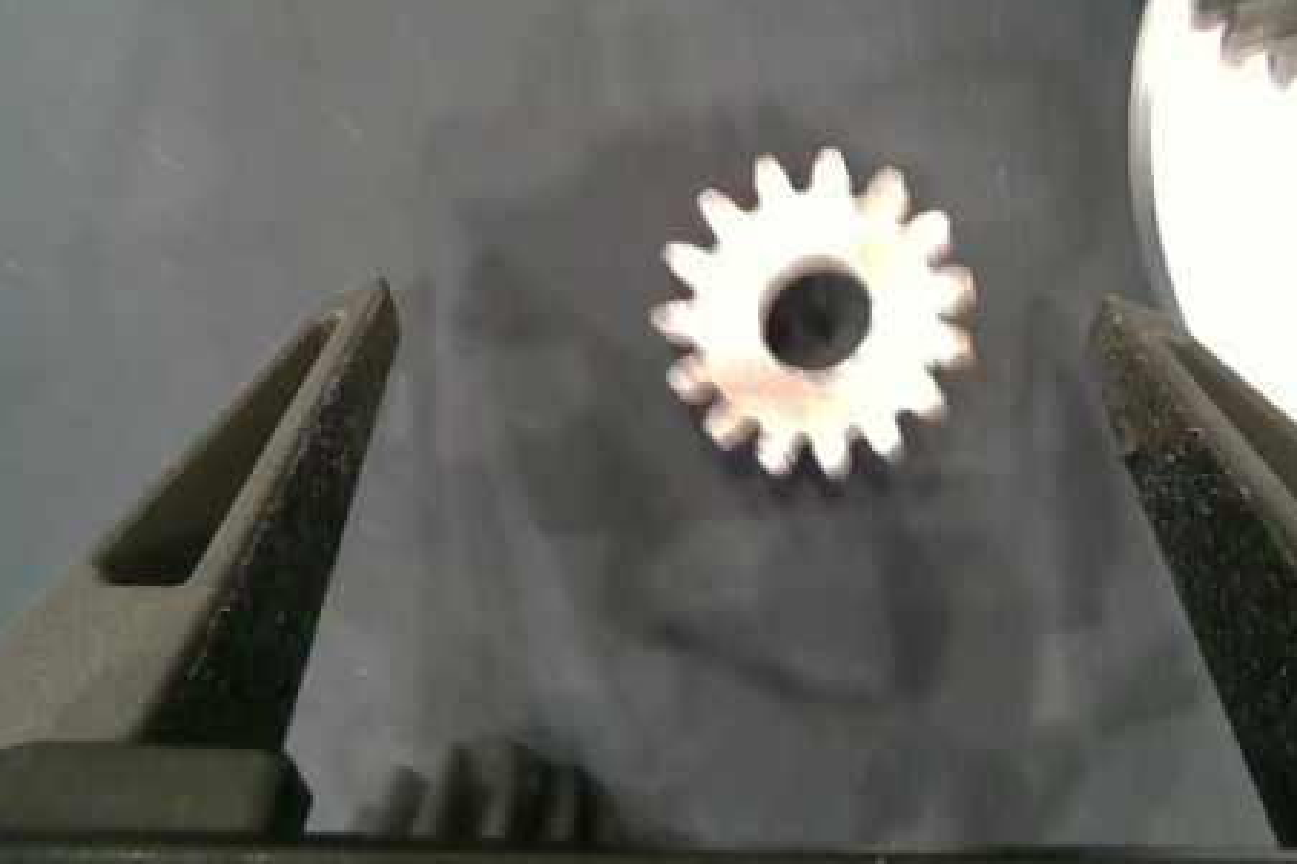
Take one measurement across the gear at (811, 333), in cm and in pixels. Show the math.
Real span ≈ 3.9 cm
Endpoints: (806, 445), (820, 152)
Span in the image = √((820 - 806)² + (445 - 152)²) = 293 px
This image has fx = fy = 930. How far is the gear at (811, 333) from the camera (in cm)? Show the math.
Distance = focal length · real span / span in the image = 930 · 3.9 / 293 = 12.4 cm
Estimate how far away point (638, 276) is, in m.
0.148
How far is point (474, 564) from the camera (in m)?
0.154
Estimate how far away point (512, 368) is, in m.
0.149
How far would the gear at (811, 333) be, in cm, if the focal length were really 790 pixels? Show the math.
Distance = focal length · real span / span in the image = 790 · 3.9 / 293 = 10.5 cm
